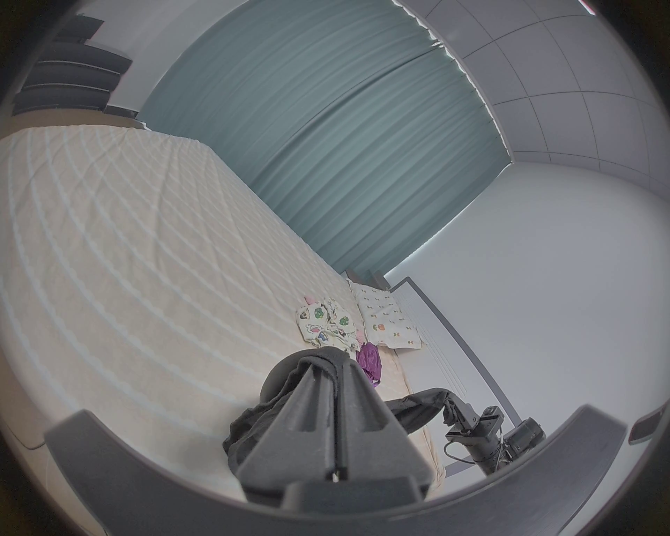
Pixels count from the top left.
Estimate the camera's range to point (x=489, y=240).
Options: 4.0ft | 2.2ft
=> 4.0ft
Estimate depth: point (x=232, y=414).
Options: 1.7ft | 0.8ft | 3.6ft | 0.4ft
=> 0.8ft
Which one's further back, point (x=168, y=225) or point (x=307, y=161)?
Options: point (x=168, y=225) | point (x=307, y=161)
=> point (x=307, y=161)
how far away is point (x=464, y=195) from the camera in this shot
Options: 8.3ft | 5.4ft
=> 5.4ft
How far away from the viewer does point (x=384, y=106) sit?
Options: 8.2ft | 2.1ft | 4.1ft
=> 4.1ft
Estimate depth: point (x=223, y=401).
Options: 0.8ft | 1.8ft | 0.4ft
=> 0.8ft
